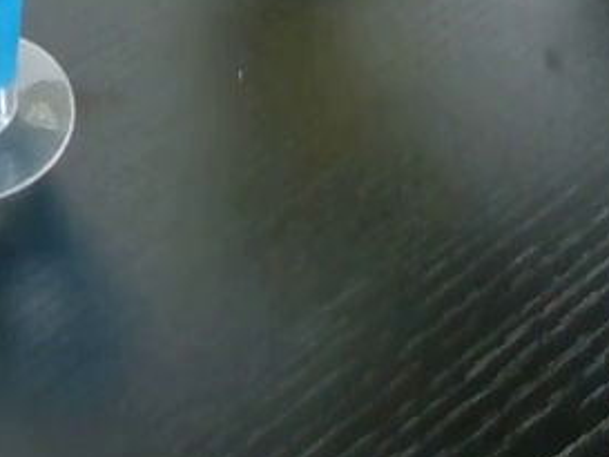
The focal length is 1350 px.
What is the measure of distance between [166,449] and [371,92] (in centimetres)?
10.6

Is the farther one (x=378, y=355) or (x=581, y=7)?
(x=581, y=7)

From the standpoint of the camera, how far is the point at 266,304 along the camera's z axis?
30.4 cm

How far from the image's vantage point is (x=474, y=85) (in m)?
0.340

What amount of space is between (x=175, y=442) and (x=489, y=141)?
0.107 metres

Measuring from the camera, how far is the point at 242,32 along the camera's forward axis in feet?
1.135

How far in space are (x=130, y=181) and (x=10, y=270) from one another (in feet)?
0.120

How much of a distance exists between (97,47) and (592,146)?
12.3cm

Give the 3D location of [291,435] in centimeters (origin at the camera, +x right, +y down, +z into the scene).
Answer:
(-0.3, 4.4, 28.8)

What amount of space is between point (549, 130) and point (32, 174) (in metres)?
0.124

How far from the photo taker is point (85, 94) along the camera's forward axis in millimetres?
333

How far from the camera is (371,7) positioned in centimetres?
35.2

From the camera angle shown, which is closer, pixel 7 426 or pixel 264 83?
pixel 7 426

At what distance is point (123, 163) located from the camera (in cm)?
32.2

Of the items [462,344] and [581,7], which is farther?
[581,7]

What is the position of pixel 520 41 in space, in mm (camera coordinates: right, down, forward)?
(53, -47, 348)

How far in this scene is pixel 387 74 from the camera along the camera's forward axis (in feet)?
1.118

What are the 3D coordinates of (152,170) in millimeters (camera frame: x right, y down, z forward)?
(-36, -14, 322)

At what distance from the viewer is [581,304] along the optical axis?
1.014ft

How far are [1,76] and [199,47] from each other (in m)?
0.060

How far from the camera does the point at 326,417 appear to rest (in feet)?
0.953
